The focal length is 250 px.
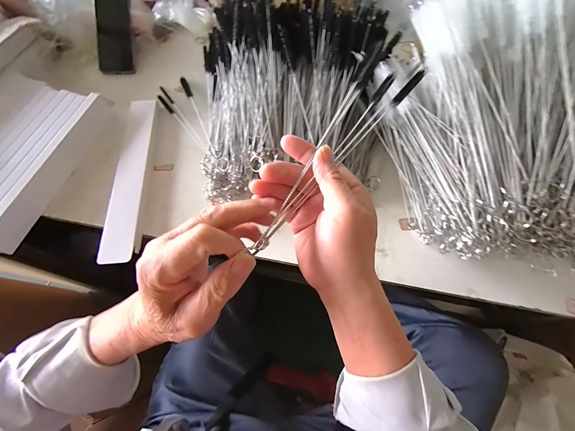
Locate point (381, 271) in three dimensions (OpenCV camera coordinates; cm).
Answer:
(15.1, 9.1, 39.9)

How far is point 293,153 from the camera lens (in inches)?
9.13

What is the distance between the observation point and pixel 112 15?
54.7 cm

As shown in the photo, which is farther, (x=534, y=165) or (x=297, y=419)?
(x=297, y=419)

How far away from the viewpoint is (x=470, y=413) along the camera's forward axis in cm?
35.9

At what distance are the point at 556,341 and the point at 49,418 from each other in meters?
1.154

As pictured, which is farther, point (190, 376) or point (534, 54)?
point (190, 376)

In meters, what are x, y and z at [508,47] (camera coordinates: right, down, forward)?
(0.282, -0.215, 0.315)

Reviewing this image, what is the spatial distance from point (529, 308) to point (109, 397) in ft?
1.874

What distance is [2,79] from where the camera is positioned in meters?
0.483

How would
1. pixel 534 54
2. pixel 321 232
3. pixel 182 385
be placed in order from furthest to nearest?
pixel 182 385 > pixel 534 54 > pixel 321 232

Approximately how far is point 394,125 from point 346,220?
320 millimetres

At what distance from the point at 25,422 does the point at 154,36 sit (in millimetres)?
687

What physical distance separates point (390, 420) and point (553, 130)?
38.4cm

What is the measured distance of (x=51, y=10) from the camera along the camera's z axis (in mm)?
515

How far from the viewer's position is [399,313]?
1.742ft

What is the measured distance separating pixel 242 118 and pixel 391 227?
0.320 metres

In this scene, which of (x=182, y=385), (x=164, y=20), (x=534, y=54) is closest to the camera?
(x=534, y=54)

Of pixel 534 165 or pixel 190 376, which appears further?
pixel 190 376

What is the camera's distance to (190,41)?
58.3 centimetres

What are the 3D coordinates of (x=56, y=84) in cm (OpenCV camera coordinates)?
(-51.7, -29.4, 55.3)

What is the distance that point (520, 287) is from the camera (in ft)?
1.272

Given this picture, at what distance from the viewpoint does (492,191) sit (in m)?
0.332
